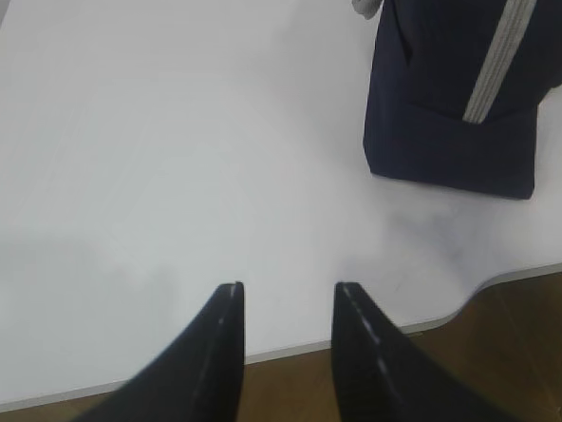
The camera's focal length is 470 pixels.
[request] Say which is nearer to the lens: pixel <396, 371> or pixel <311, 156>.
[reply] The closer one is pixel <396, 371>.
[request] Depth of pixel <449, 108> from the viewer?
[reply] Around 32.7 cm.
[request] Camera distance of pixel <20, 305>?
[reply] Pixel <20, 305> sits about 37.8 cm away.
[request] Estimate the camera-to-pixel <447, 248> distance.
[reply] Roughly 38.2 cm from the viewpoint.
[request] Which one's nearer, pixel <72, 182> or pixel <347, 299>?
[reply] It's pixel <347, 299>.
